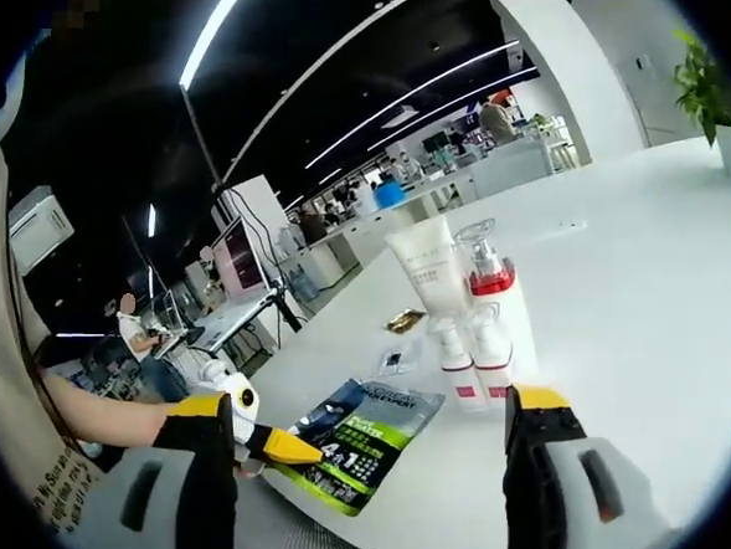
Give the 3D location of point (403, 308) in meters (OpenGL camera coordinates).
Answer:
(0.077, -0.068, -0.518)

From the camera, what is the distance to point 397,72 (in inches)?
122.95

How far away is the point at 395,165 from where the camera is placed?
524.3 cm

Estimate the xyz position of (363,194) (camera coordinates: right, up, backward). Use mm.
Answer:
(-31, 960, -3032)

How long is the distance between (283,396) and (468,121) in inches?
203.45

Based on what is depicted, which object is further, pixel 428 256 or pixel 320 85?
pixel 320 85

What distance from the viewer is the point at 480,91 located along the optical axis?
408.0 centimetres

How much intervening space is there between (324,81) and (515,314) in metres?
3.712

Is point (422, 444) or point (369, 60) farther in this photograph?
point (369, 60)

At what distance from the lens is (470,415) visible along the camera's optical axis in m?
0.213

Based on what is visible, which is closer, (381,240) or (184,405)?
(184,405)

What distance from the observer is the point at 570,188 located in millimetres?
582

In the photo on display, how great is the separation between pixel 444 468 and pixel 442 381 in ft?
0.383

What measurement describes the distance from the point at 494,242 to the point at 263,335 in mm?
1990

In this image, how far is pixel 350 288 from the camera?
0.832m

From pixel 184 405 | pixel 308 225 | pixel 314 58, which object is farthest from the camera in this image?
pixel 308 225

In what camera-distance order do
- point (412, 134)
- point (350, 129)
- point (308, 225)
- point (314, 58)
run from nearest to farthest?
point (314, 58)
point (308, 225)
point (350, 129)
point (412, 134)

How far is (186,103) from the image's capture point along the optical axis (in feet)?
1.489

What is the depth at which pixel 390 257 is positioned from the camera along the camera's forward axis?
0.930 m

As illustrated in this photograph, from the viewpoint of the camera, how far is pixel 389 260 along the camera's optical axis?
91.0cm

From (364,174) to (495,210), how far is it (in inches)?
191.14

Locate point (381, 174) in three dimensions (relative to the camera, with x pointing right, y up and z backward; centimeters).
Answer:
(33.7, 211.4, -524.0)

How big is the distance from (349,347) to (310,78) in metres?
3.407
